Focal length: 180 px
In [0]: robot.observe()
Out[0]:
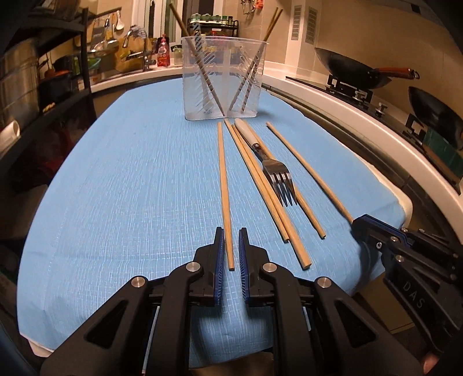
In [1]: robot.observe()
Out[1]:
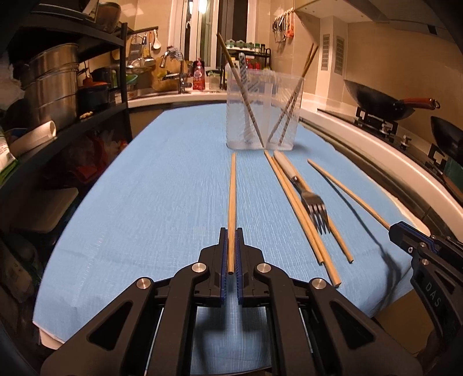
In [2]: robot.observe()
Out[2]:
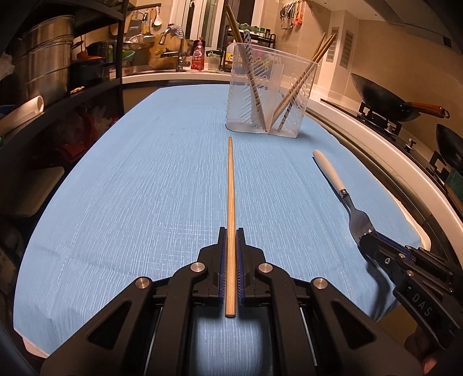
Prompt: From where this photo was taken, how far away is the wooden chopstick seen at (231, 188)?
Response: 174 millimetres

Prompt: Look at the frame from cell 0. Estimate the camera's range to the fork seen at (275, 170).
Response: 178 millimetres

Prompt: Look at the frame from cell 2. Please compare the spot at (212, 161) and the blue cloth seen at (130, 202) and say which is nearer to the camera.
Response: the blue cloth seen at (130, 202)

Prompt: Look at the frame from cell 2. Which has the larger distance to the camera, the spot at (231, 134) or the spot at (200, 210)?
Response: the spot at (231, 134)

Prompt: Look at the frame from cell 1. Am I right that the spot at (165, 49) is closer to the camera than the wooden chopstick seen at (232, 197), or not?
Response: no

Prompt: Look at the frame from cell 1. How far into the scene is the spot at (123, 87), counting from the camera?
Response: 716 millimetres

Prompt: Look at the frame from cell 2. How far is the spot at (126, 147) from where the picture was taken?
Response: 217 millimetres

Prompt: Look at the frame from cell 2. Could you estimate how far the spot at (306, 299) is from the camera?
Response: 63 millimetres

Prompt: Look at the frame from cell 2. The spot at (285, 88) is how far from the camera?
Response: 259 millimetres

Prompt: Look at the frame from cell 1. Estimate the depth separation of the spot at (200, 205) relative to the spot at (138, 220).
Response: 27 millimetres

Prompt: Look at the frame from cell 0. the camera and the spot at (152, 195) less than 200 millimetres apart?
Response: yes

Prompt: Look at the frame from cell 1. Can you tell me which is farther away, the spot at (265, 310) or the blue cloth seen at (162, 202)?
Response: the blue cloth seen at (162, 202)

